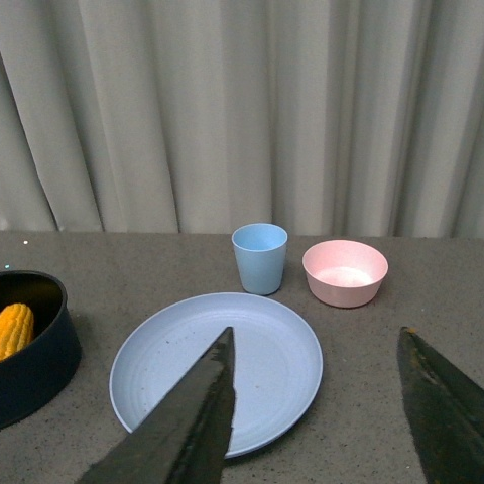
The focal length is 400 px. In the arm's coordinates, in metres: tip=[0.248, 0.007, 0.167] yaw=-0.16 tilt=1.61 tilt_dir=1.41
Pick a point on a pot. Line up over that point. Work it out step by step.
Pot: at (13, 372)
Spot straight below the gripper: below the picture
Offset right in the picture ≈ -0.259 m
Offset up in the picture ≈ 0.194 m
Picture right, in the arm's axes = (cos(yaw), sin(yaw)) = (cos(-0.16), sin(-0.16)) = (0.987, -0.159)
Picture up, in the arm's axes = (-sin(yaw), cos(yaw)) = (0.159, 0.987)
Move = offset right * picture right + offset up * picture up = -0.259 * (0.987, -0.159) + 0.194 * (0.159, 0.987) = (-0.225, 0.233) m
Goal = tip + move = (0.248, 0.007) + (-0.225, 0.233) = (0.023, 0.240) m
Length of the move = sqrt((-0.225)^2 + 0.233^2) = 0.324 m
Already lined up (within 0.02 m)? 0.324 >= 0.02, so no
